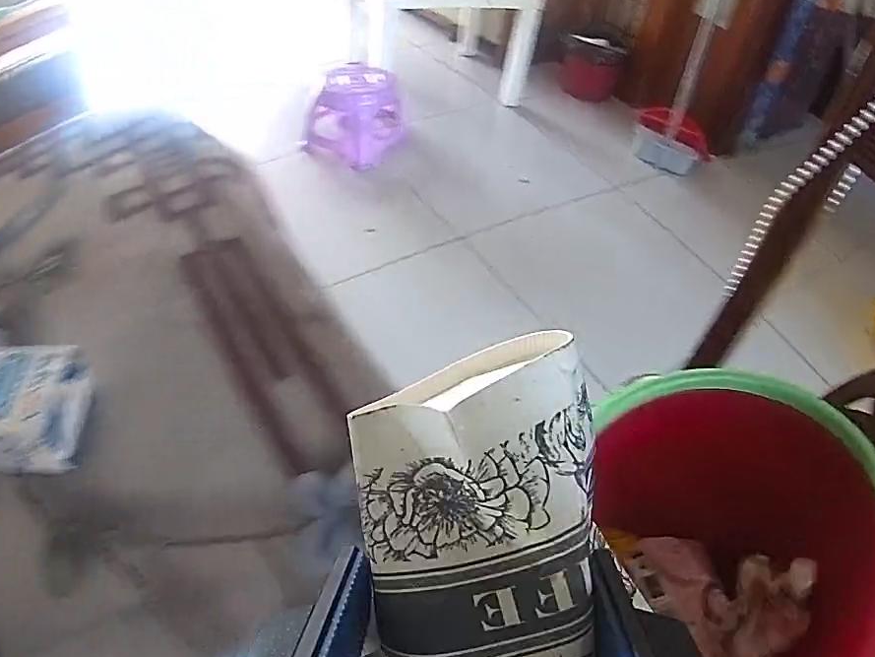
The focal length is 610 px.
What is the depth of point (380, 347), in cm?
126.6
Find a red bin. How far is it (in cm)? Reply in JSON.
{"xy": [860, 474], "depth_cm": 33.9}
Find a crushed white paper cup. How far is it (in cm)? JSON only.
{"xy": [481, 572], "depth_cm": 9.6}
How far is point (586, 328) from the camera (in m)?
1.380
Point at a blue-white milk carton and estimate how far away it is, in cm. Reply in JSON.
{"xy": [4, 405], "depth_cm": 22.8}
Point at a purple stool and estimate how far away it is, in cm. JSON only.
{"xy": [358, 109], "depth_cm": 152.8}
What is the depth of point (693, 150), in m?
1.780
